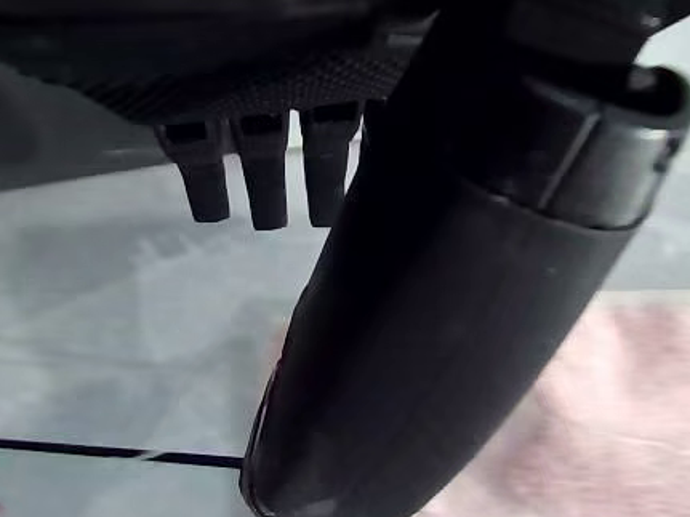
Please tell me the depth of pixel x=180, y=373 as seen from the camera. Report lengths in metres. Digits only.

0.338

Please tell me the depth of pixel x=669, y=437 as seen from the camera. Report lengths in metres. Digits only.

0.214

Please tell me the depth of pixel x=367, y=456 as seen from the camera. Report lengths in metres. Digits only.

0.060

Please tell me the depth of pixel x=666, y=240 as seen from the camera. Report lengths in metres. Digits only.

0.300

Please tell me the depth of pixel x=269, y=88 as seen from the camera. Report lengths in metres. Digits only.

0.070

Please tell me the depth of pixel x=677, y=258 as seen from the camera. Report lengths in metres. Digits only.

0.295

